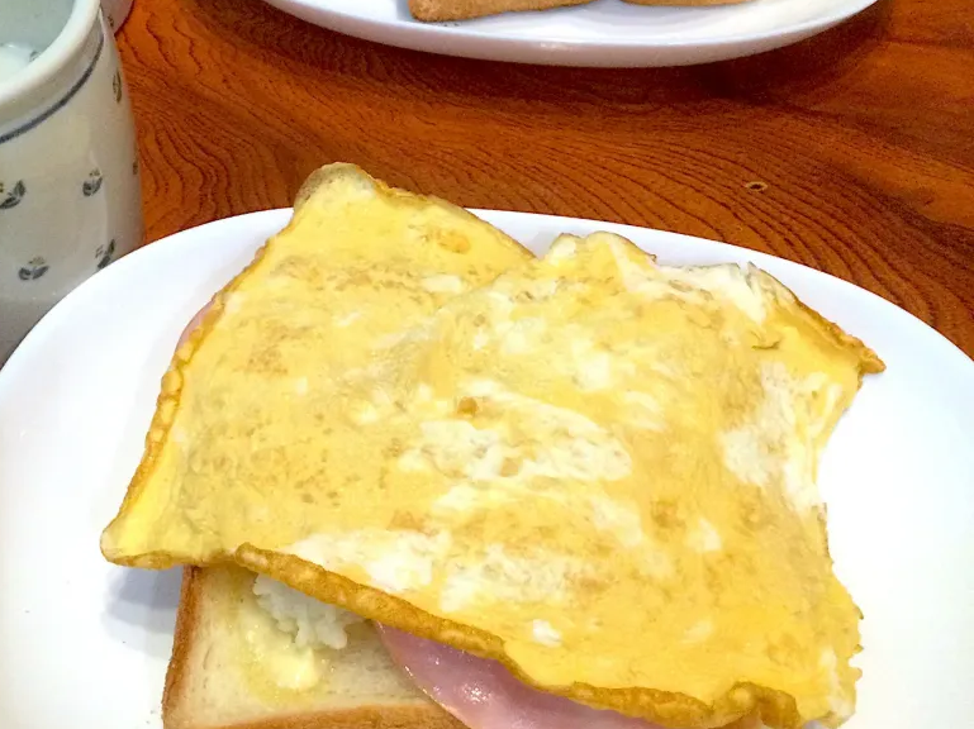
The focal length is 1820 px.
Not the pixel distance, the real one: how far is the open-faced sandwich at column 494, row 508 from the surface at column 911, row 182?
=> They're about 18.4cm apart.
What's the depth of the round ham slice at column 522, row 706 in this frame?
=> The depth is 36.1cm.
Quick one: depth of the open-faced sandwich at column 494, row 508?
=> Estimated at 36.0cm.
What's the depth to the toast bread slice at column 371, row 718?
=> About 36.6cm.
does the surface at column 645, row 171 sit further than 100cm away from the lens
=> No
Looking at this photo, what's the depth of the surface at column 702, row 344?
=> About 38.7cm.
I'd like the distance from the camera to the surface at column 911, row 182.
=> 48.2cm, roughly.
